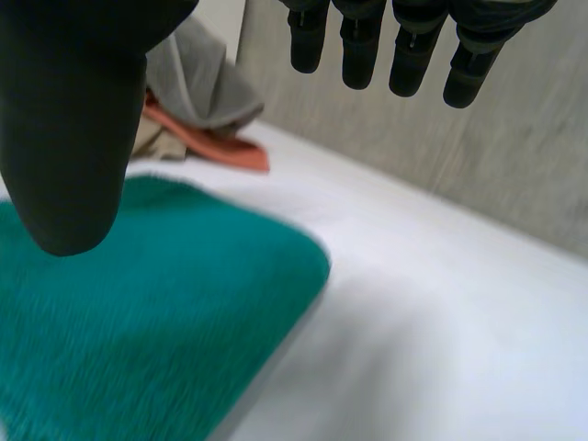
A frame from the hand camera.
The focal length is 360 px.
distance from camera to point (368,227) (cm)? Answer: ~43.2 centimetres
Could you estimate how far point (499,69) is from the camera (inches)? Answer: ~22.0 inches
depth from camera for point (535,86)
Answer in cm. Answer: ~53.3 centimetres
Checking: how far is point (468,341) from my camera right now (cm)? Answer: ~27.5 centimetres
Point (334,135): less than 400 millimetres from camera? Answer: no
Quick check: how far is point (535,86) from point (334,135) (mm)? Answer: ~361 millimetres
